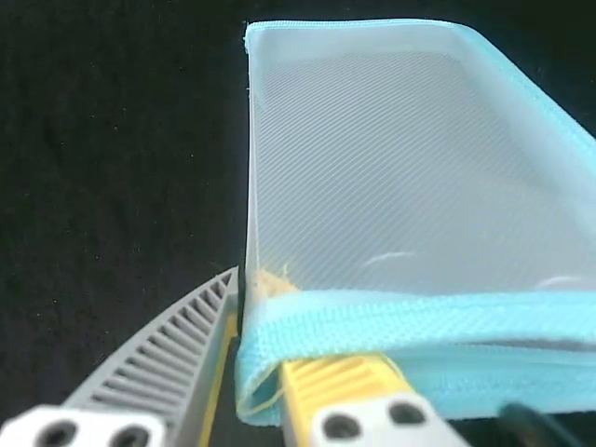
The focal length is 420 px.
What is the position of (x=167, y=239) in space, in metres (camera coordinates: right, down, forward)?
(-0.073, 0.013, 0.255)

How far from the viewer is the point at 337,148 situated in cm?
20.9

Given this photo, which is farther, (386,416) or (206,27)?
(206,27)

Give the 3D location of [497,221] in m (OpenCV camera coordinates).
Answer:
(0.091, 0.001, 0.184)

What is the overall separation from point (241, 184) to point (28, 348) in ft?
0.540

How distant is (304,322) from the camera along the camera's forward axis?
93 mm

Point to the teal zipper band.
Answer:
(420,320)

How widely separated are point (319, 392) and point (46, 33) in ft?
0.880

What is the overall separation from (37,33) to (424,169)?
236 millimetres

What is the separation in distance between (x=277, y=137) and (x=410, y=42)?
3.86 inches

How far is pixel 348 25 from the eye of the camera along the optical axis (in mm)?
244

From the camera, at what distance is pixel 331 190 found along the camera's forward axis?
195 mm

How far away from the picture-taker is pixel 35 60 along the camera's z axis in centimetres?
25.2

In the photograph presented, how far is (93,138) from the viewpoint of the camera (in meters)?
0.253

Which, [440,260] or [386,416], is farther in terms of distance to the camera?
[440,260]

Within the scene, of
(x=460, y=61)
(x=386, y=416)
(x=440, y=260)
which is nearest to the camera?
(x=386, y=416)

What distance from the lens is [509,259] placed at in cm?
17.4

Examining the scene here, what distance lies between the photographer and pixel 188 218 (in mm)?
254
